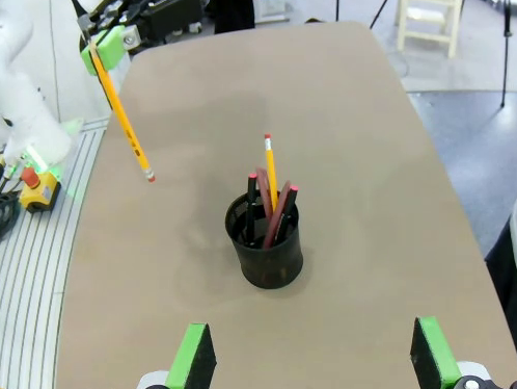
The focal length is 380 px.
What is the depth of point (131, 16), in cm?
25.2
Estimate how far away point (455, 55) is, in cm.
242.4
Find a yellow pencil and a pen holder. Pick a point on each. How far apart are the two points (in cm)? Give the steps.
Yellow pencil: pixel (272, 182), depth: about 41.4 cm
Pen holder: pixel (272, 267), depth: about 43.0 cm
Offset in the image plane: about 9.6 cm
Depth offset = 43.0 - 41.4 = 1.6 cm
Straight-line distance = sqrt(offset in the image plane^2 + depth offset^2) = sqrt(9.6^2 + 1.6^2) = 9.7 cm
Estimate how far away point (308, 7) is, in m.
2.86
